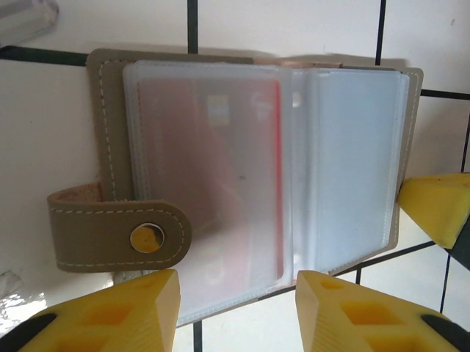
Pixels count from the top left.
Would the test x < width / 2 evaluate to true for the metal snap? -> yes
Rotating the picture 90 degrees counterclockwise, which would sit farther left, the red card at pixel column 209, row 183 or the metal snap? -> the red card
